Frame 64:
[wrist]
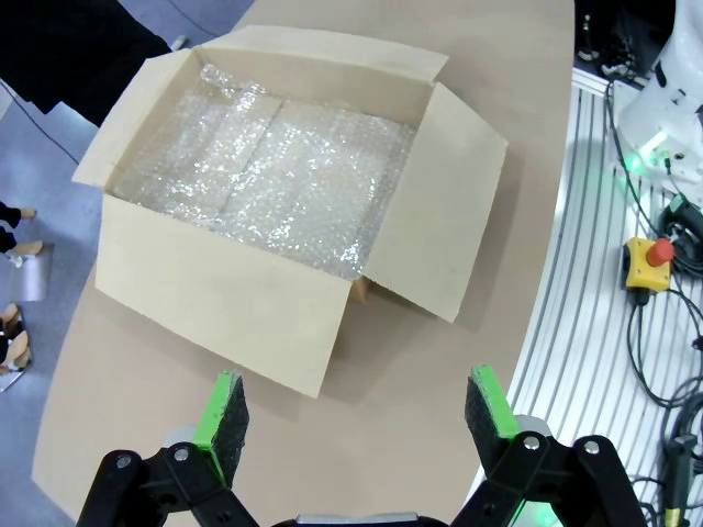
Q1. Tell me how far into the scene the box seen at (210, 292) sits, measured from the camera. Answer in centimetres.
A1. It's 40.7 centimetres away.

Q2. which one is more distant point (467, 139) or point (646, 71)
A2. Point (646, 71), by depth.

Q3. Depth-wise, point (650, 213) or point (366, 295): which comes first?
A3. I'd say point (366, 295).

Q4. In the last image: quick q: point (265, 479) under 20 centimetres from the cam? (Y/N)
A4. N

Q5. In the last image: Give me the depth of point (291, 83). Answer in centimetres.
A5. Depth: 51.0 centimetres.

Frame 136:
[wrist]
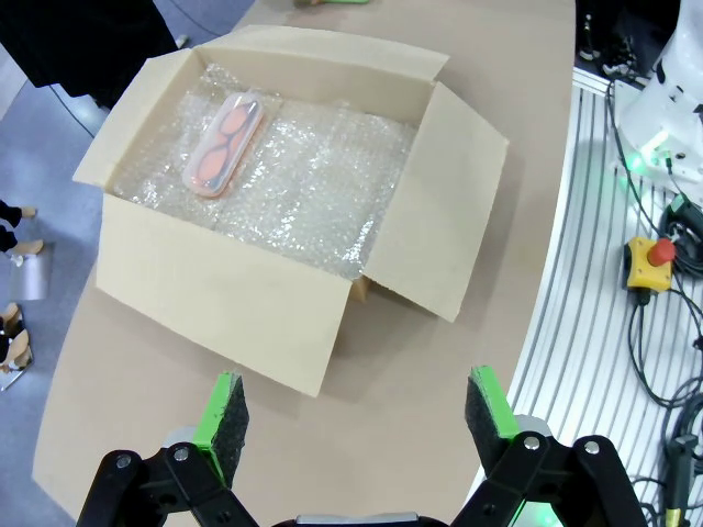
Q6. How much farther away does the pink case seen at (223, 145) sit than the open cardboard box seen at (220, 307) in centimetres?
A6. Around 10.0 centimetres deeper.

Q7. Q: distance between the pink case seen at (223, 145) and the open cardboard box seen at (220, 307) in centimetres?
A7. roughly 23.5 centimetres

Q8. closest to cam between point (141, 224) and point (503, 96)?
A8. Looks like point (141, 224).

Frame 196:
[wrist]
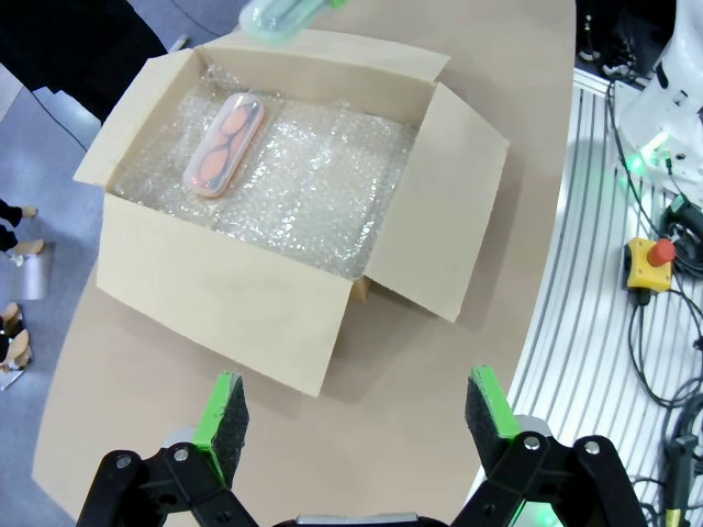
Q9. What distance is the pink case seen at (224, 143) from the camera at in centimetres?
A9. The camera is 50.8 centimetres from the pink case seen at (224, 143).

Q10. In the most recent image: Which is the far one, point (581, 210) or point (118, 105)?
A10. Point (581, 210) is deeper.

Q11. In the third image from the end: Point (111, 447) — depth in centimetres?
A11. 43.8 centimetres, roughly.

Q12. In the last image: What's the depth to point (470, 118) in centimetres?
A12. Around 42.4 centimetres.

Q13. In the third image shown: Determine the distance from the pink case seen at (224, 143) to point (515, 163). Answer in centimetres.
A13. That's roughly 39.3 centimetres.

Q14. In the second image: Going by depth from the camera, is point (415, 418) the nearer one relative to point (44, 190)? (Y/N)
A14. Y

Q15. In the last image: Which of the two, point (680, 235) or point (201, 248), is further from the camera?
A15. Farther: point (680, 235)

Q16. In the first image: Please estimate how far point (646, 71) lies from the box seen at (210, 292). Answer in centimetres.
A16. Roughly 230.1 centimetres.

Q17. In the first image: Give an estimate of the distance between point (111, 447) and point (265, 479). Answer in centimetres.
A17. They're about 22.8 centimetres apart.

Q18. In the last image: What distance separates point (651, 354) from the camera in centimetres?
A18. About 52.3 centimetres from the camera.

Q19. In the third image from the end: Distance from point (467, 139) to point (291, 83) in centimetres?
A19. They're about 25.7 centimetres apart.

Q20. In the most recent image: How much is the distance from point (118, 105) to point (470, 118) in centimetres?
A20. It's about 51.2 centimetres.

